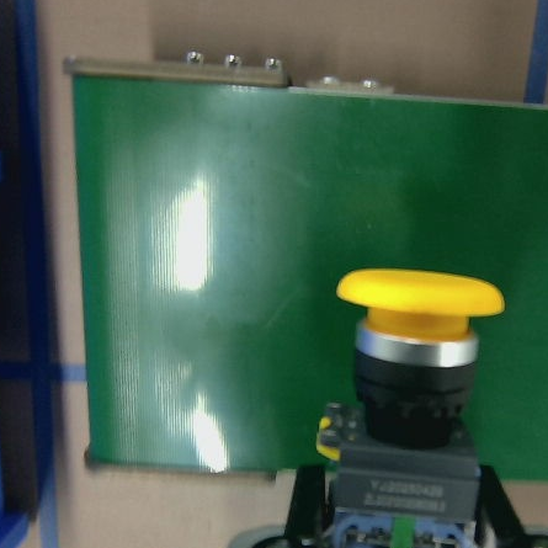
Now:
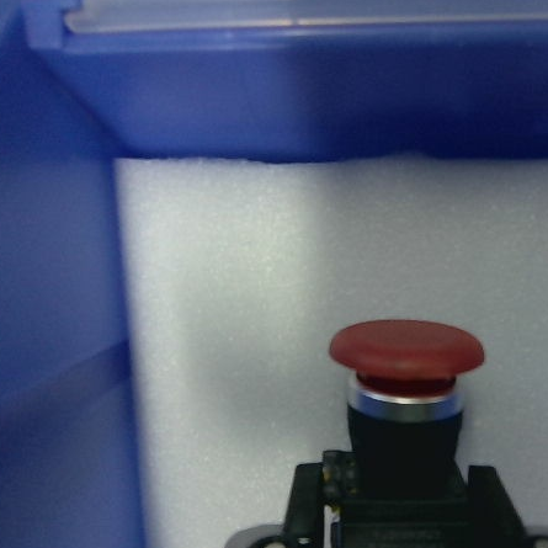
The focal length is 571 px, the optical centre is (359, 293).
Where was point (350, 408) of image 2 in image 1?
moved
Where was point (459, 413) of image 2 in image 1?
moved
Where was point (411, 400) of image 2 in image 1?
moved
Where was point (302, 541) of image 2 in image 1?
on the gripper
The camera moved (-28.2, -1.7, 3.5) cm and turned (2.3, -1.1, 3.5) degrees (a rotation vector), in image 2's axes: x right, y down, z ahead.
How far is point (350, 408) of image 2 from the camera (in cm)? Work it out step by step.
Match in image 1: it moved, so can't triangulate
Depth ≈ 14.9 cm
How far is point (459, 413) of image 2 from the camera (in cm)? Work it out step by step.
Match in image 1: it moved, so can't triangulate
Depth ≈ 14.3 cm
